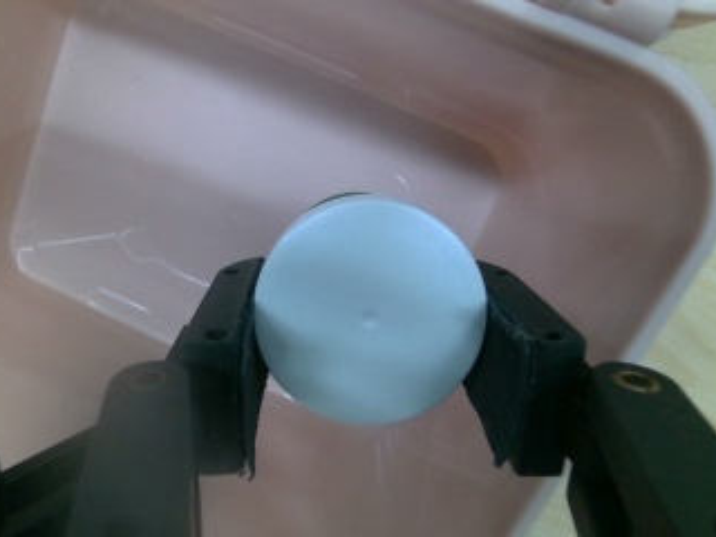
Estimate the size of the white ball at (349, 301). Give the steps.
Real size ≈ 4.1 cm
Opposite edges: (266, 260), (472, 363)
Size in pixels = √((472 − 266)² + (363 − 260)²) = 230 px
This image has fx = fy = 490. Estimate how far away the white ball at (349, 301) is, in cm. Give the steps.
Depth = focal length × real size ÷ size in pixels = 490 × 4.1 ÷ 230 = 8.7 cm
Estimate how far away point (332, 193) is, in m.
0.22
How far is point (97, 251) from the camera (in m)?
0.24
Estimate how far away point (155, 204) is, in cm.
22.7
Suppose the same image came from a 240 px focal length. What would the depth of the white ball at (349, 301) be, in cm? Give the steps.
Depth = focal length × real size ÷ size in pixels = 240 × 4.1 ÷ 230 = 4.3 cm
